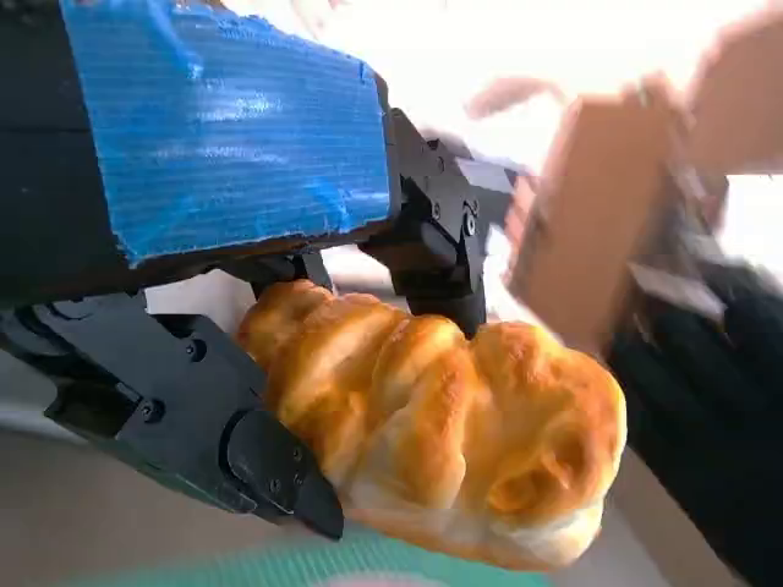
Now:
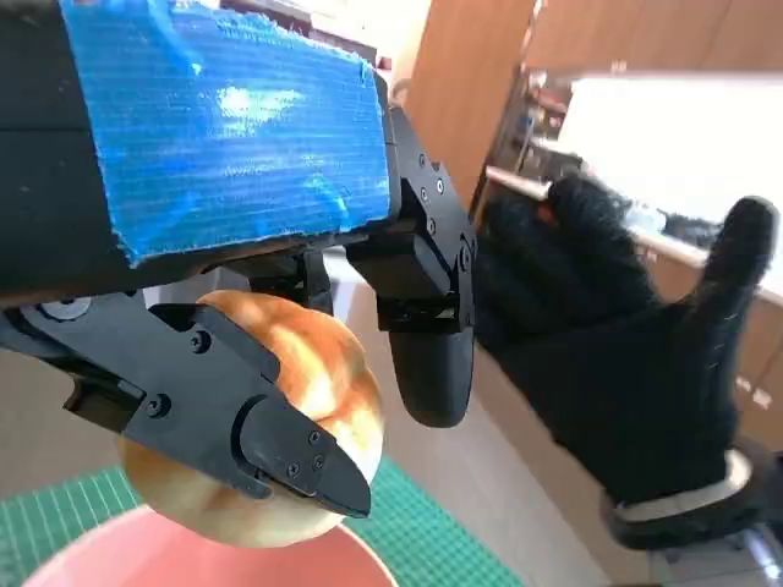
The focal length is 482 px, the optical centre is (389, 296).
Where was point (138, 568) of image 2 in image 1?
out of view
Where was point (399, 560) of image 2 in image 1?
out of view
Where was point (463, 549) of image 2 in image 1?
out of view
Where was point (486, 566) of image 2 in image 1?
out of view
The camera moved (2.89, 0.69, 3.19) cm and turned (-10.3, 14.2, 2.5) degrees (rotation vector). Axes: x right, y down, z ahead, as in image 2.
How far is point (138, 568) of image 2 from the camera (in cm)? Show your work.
Match in image 1: out of view, so can't triangulate
Estimated depth ≈ 26.5 cm
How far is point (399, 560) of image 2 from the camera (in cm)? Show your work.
Match in image 1: out of view, so can't triangulate
Estimated depth ≈ 39.9 cm
